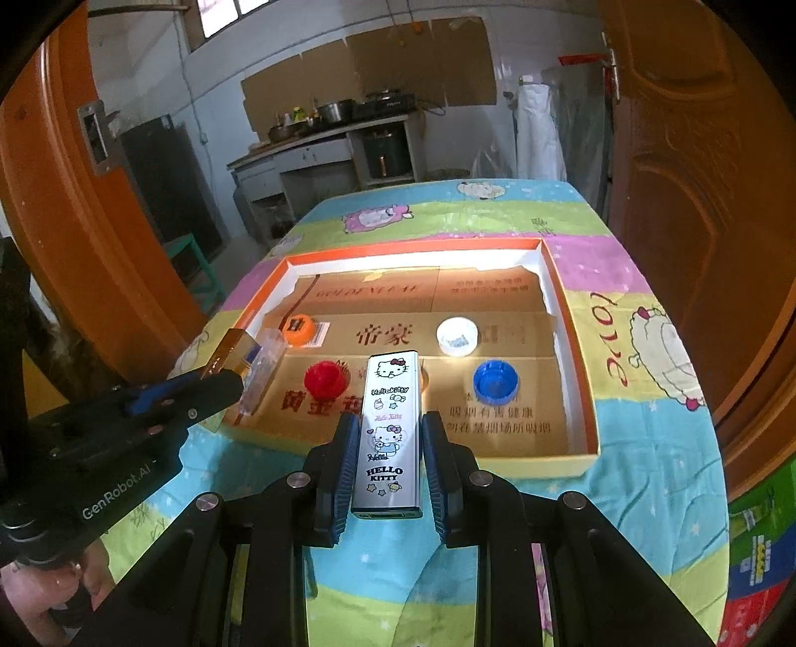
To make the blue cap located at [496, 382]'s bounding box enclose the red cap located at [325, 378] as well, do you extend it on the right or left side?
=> Left.
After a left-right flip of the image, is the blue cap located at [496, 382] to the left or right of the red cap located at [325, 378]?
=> Left.
